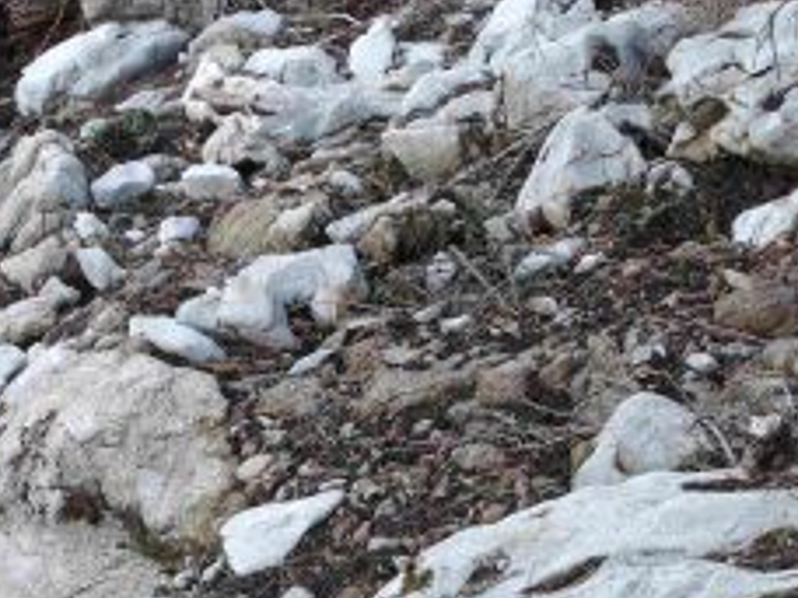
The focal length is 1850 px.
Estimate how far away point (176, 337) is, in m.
4.85
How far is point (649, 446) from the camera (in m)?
3.88
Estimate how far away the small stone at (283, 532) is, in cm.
414.1
